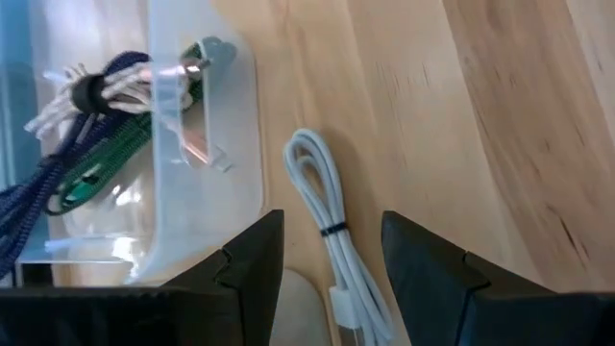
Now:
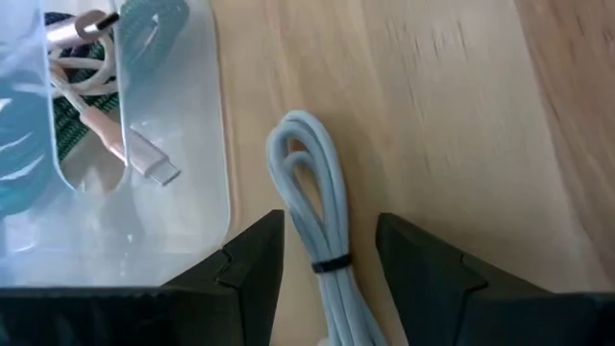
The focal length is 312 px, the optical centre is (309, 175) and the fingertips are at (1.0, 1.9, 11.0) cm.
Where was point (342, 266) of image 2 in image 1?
[341, 229]
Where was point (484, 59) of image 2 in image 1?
[441, 94]
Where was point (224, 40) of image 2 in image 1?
[260, 73]
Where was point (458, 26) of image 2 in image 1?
[424, 70]
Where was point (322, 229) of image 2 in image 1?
[325, 206]
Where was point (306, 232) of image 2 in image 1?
[315, 208]
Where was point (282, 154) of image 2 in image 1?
[294, 157]
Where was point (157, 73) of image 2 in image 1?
[211, 96]
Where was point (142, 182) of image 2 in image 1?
[208, 170]
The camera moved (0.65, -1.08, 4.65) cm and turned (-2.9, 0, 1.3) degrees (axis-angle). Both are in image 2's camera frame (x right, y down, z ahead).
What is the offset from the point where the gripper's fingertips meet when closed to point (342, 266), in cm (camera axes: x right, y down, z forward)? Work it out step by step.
Match in image 1: (341, 229)
Lens distortion: small
Corrected for the turn = (341, 229) rotated by (2.9, 0, -1.3) degrees = (342, 212)
Parallax in y = 212 − 266 = -54 px
Pixels from centre = 212 − 175 = 37 px
Depth = (focal length × move down − pixels from centre × move ahead) ÷ parallax = (312 × (-1.08) − 37 × 4.65) ÷ (-54) = (-336.96 − 172.05) ÷ (-54) = -509.01 ÷ (-54) = 9.4 cm
Right of the camera = (x − centre x) × depth ÷ focal length = (342 − 309) × 9.4 ÷ 312 = 1.0 cm
Down from the camera = (y − centre y) × depth ÷ focal length = (266 − 175) × 9.4 ÷ 312 = 2.7 cm
Offset = (right, down, depth) − fingertips = (1.0, 2.7, 9.4) − (1.0, 1.9, 11.0) = (0.0, 0.8, -1.6) cm
Between the fingers? yes
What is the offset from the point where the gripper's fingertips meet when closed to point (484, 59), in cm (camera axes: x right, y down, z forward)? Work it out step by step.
Match in image 1: (441, 94)
Lens distortion: small
Corrected for the turn = (441, 94) rotated by (2.9, 0, -1.3) degrees = (441, 74)
Parallax in x = 441 − 484 = -43 px
Pixels from centre = 441 − 309 = 132 px
Depth = (focal length × move right − pixels from centre × move ahead) ÷ parallax = (312 × 0.65 − 132 × 4.65) ÷ (-43) = (202.8 − 613.8) ÷ (-43) = -411 ÷ (-43) = 9.6 cm
Right of the camera = (x − centre x) × depth ÷ focal length = (484 − 309) × 9.6 ÷ 312 = 5.4 cm
Down from the camera = (y − centre y) × depth ÷ focal length = (59 − 175) × 9.6 ÷ 312 = -3.6 cm
Offset = (right, down, depth) − fingertips = (5.4, -3.6, 9.6) − (1.0, 1.9, 11.0) = (4.4, -5.5, -1.4) cm
Between the fingers? no
